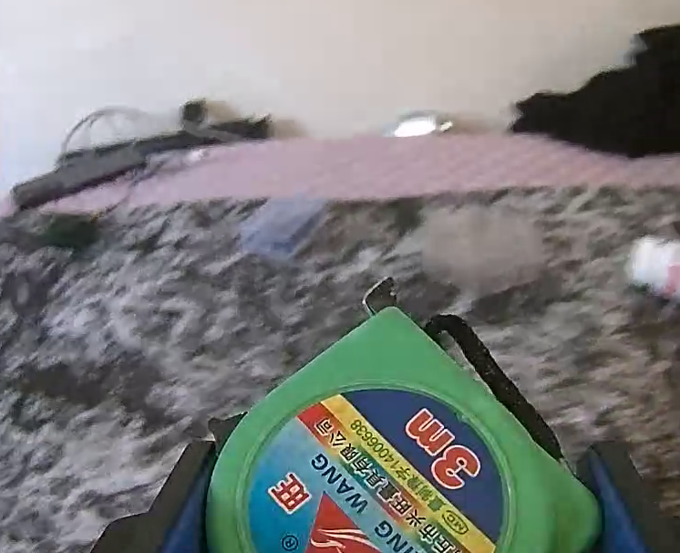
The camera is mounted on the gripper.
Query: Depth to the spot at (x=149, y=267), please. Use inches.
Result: 20.3 in
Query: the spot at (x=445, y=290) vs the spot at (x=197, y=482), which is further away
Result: the spot at (x=445, y=290)
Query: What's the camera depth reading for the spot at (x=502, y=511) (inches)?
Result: 3.2 in
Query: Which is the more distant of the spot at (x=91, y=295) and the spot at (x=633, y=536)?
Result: the spot at (x=91, y=295)
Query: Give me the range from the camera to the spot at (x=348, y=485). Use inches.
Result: 3.4 in
